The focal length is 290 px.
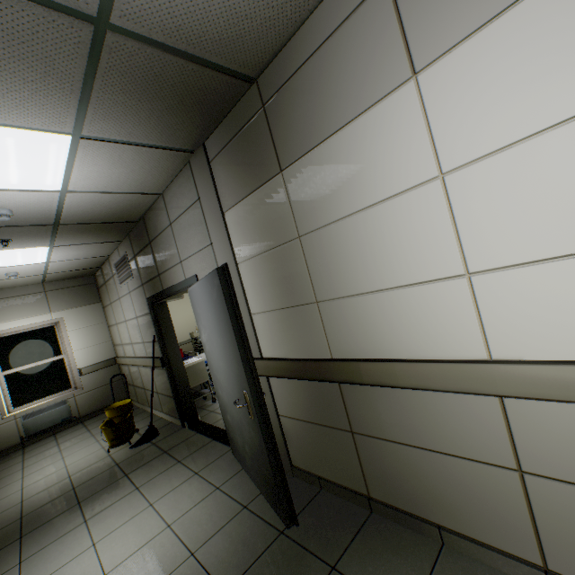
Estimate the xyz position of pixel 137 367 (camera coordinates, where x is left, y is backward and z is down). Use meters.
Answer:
(3.14, -6.03, 1.67)

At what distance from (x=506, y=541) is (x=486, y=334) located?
1139 millimetres

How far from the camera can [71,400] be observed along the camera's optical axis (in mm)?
6516

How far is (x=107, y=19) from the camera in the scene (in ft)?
4.70

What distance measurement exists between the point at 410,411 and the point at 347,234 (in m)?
1.17

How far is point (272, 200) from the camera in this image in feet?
7.38

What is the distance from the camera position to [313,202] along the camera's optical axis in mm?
1978

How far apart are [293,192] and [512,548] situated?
7.94 ft

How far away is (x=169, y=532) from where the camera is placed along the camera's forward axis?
8.14 ft

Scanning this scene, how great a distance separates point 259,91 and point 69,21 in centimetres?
113

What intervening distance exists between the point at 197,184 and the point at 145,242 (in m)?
1.90

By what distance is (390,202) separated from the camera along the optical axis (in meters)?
1.60

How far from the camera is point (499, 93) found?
3.91 feet

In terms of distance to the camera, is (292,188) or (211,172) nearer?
(292,188)

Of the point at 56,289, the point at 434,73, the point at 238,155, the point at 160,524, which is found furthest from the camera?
the point at 56,289

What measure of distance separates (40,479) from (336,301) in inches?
207

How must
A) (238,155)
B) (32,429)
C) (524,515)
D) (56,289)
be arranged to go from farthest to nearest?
(56,289) > (32,429) > (238,155) > (524,515)

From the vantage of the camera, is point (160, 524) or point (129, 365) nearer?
point (160, 524)

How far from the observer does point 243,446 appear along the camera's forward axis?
9.12 ft

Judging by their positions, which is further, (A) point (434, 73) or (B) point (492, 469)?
(B) point (492, 469)

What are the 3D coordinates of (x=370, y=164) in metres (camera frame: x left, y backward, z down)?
(-0.47, -1.64, -0.70)

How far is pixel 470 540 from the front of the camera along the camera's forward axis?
1.65 meters

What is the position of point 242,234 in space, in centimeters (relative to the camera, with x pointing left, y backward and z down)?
(41, -261, -49)
